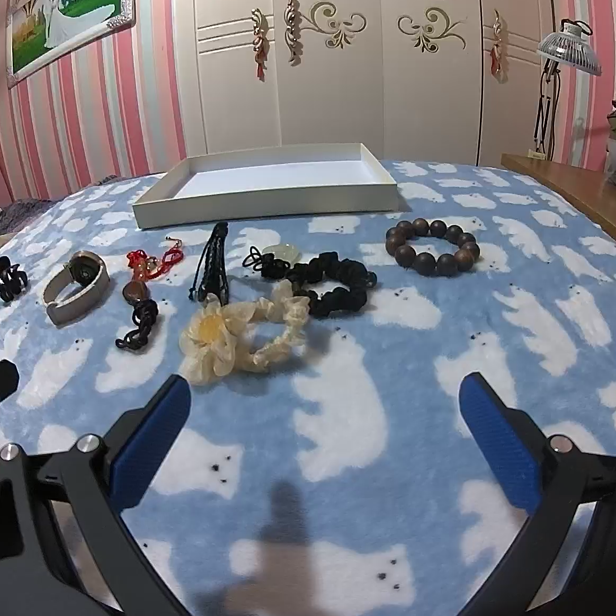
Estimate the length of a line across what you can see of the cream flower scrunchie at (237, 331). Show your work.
Actual size ~ 4.2 cm
Edge pixels: (238, 303), (251, 371)
Apparent size = sqrt((251 - 238)**2 + (371 - 303)**2) = 69 px
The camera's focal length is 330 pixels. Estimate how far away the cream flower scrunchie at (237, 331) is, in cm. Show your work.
Distance = focal length * actual size / apparent size = 330 * 4.2 / 69 = 20.1 cm
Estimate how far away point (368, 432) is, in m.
0.155
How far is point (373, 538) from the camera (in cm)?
10.8
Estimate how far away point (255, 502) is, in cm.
12.3
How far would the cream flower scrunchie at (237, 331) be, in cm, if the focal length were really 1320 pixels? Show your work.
Distance = focal length * actual size / apparent size = 1320 * 4.2 / 69 = 80.3 cm
